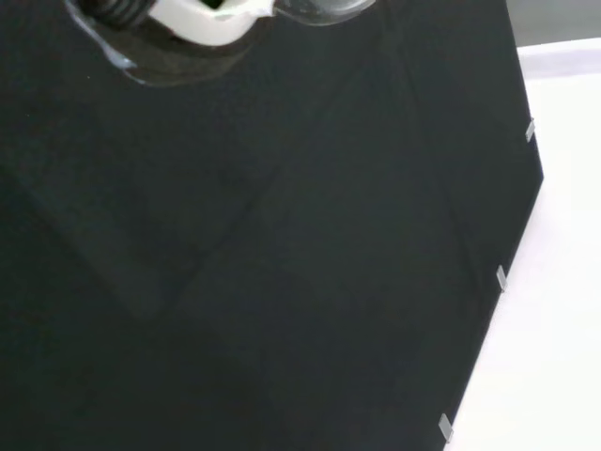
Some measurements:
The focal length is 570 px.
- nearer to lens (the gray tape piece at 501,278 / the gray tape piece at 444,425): gray tape piece at 444,425
